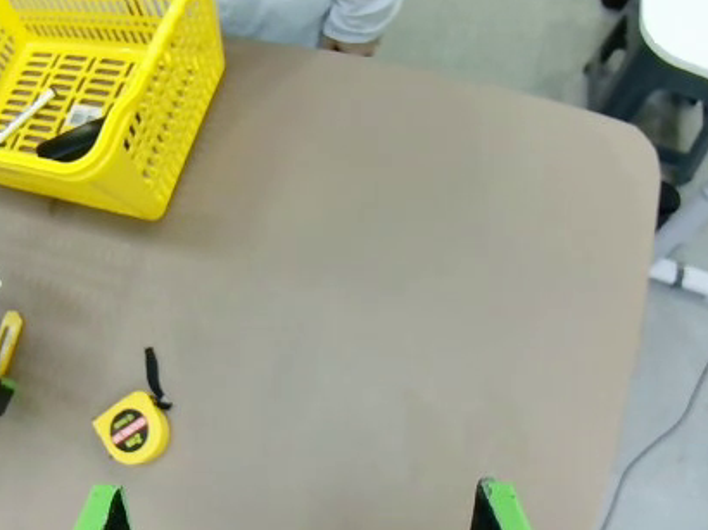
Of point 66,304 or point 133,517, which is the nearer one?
point 133,517

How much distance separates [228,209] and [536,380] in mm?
322

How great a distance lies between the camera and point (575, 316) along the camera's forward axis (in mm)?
537

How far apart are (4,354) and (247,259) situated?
0.265 m

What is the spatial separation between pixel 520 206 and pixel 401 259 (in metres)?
0.124

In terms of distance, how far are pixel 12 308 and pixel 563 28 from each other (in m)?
1.718

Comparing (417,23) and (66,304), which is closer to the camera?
(66,304)

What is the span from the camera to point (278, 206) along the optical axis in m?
0.585

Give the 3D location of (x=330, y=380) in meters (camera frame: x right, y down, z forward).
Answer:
(-0.019, 0.099, 0.533)

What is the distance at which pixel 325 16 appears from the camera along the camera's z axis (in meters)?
0.797

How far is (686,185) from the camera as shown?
155.6cm

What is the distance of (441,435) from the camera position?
51.3cm

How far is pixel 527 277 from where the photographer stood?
21.67 inches

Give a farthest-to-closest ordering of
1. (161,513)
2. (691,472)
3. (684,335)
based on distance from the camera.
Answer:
(684,335), (691,472), (161,513)

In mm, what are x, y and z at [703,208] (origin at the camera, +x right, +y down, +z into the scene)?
(659, -115, 1054)

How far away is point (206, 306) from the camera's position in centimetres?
56.0

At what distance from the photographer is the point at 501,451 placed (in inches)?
19.92

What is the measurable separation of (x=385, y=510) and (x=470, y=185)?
301 mm

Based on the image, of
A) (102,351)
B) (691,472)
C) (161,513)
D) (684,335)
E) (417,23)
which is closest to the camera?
(161,513)

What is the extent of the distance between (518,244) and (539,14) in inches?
58.59

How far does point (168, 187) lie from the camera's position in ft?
1.872

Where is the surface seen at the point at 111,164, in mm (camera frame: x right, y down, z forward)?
(-170, -73, 417)

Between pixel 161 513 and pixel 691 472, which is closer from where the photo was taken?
pixel 161 513
